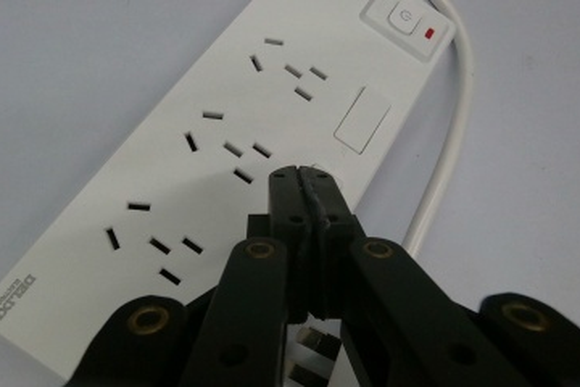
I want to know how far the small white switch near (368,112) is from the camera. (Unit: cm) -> 14.7 centimetres from the camera.
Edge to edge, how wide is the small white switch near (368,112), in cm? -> Maybe 1.4 centimetres.
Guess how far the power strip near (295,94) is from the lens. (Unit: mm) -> 144 millimetres, roughly.
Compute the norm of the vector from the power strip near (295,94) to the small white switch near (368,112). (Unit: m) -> Around 0.032 metres.
